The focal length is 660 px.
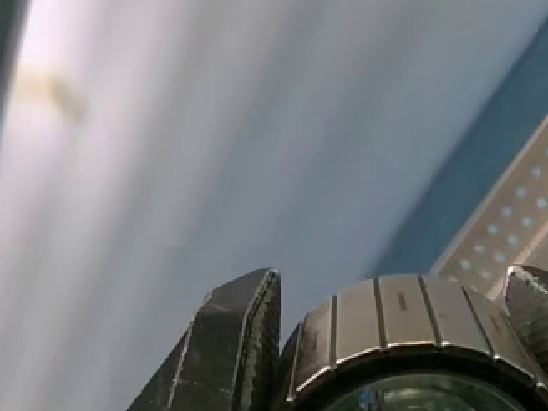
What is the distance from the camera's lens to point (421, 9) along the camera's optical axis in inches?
23.04

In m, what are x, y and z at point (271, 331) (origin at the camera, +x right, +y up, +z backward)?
(0.000, -0.017, -0.088)

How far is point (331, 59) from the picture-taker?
62.8cm

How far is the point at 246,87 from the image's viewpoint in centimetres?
66.3

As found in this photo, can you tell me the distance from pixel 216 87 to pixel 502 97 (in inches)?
10.99

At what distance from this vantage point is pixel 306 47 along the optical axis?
627 millimetres

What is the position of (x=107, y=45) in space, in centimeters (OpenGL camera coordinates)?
(-16.4, 15.8, -66.7)

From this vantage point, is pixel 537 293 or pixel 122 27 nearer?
pixel 537 293

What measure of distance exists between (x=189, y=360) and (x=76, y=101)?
0.68m

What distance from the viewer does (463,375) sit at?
0.07 metres

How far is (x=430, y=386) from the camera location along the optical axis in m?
0.07

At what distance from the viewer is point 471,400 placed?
7.2cm

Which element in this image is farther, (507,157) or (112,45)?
(112,45)

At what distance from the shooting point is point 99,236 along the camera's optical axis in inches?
31.72

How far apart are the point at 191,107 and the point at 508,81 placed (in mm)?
315

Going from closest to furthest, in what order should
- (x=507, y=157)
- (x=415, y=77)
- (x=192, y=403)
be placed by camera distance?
(x=192, y=403) → (x=507, y=157) → (x=415, y=77)

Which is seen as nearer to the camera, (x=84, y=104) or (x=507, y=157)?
(x=507, y=157)

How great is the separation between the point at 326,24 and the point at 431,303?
561 mm

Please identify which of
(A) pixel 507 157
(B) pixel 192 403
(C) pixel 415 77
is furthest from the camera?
(C) pixel 415 77

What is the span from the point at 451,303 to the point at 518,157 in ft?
1.52

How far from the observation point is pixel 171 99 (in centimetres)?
68.8

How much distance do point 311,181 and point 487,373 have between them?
2.107 ft

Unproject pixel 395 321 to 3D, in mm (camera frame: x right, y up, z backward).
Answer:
(14, -14, -77)
